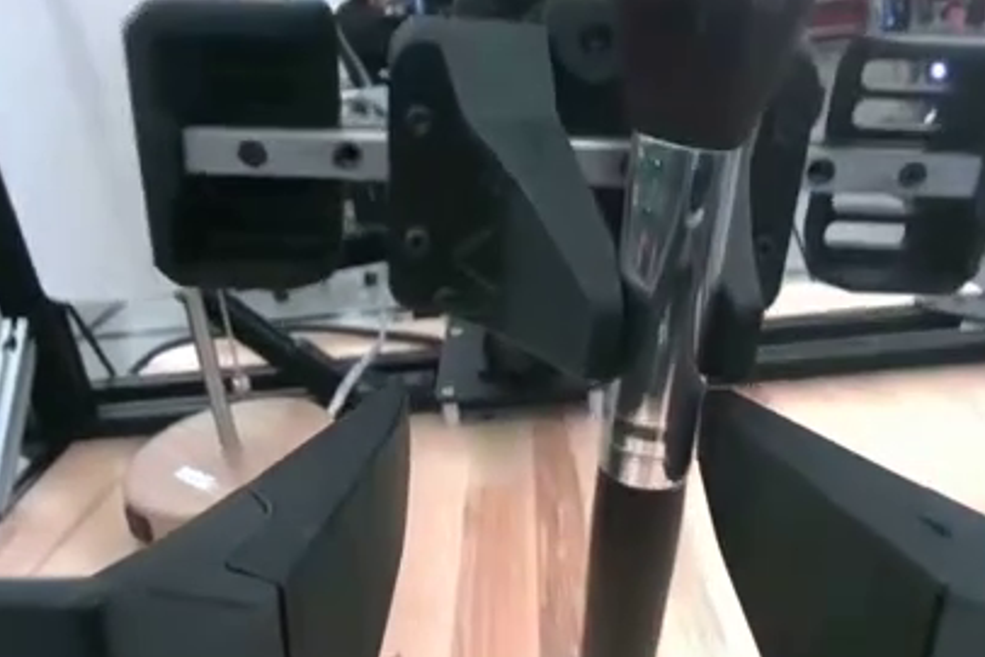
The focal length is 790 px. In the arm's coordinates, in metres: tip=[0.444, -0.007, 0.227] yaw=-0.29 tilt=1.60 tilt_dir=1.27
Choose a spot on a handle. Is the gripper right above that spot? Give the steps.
Handle: at (636, 566)
Going straight down, the gripper lands at: (557, 414)
Error right in the picture ≈ 0.010 m
Error up in the picture ≈ -0.004 m
Picture right, in the arm's axes = (cos(yaw), sin(yaw)) = (cos(-0.29), sin(-0.29)) = (0.958, -0.286)
Picture up, in the arm's axes = (-sin(yaw), cos(yaw)) = (0.286, 0.958)
Move = error right * picture right + error up * picture up = 0.010 * (0.958, -0.286) + (-0.004) * (0.286, 0.958) = (0.008, -0.007) m
New position = tip + move = (0.444, -0.007) + (0.008, -0.007) = (0.452, -0.014) m
Distance to move = sqrt(0.008^2 + (-0.007)^2) = 0.011 m
Lined up (within 0.02 m)? 0.011 < 0.02, so yes
